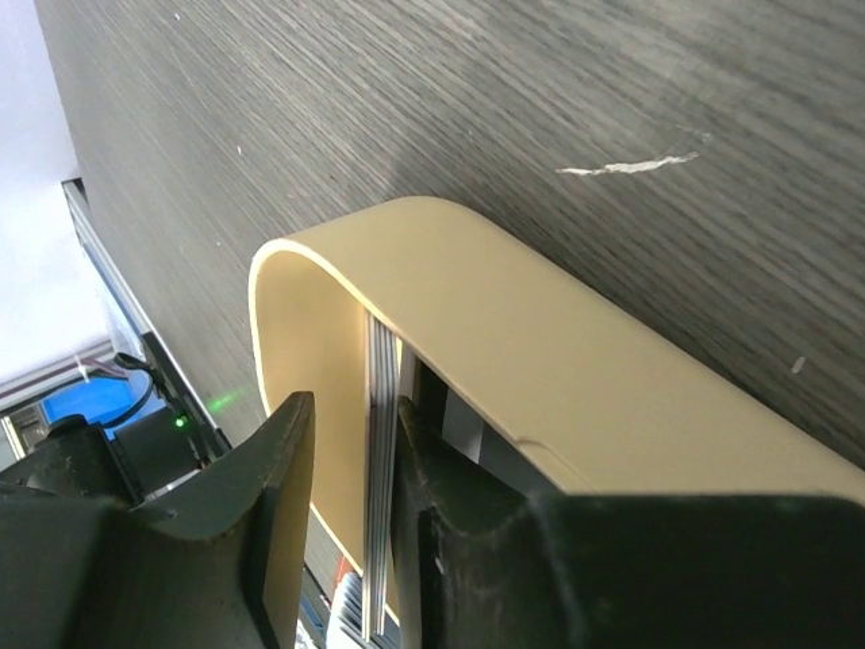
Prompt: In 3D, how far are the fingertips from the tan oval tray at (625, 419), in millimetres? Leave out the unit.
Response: 75

